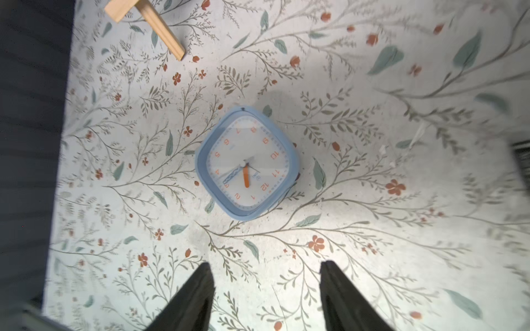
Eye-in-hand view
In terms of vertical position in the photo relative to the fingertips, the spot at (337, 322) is further down.
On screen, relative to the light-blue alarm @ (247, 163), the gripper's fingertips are lower.
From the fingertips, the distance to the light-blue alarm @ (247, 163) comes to 127 mm.
